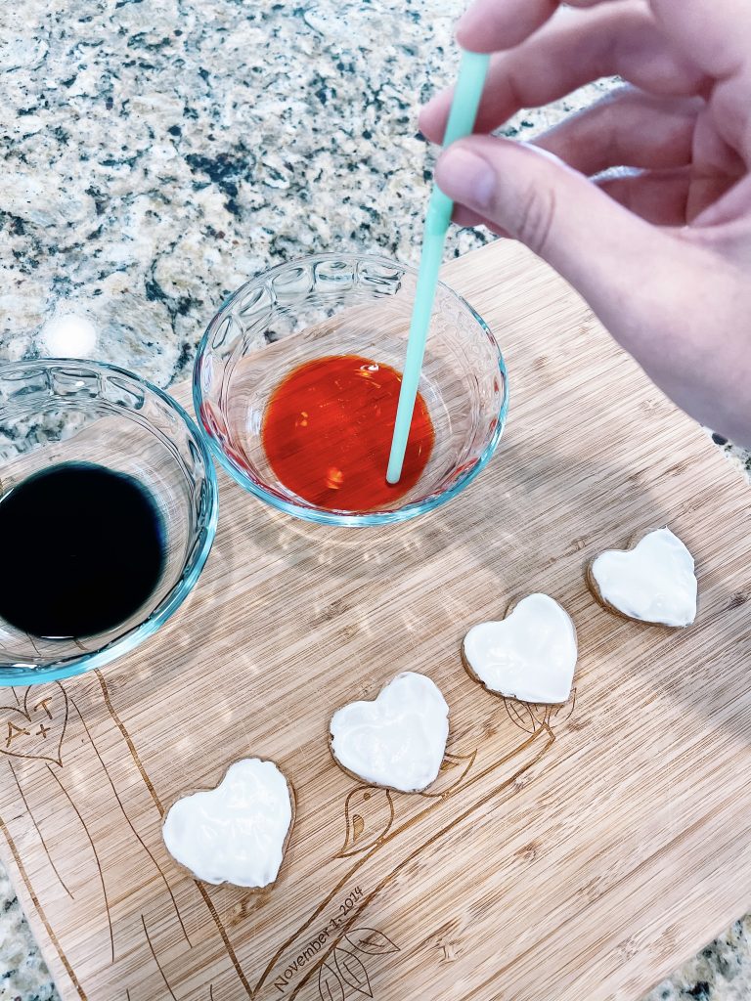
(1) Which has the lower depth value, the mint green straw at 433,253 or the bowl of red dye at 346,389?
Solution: I'd say the mint green straw.
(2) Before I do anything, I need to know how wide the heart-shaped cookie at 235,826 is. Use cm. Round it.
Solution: 5 centimeters
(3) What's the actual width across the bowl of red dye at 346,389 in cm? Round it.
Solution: I'd say 12 centimeters.
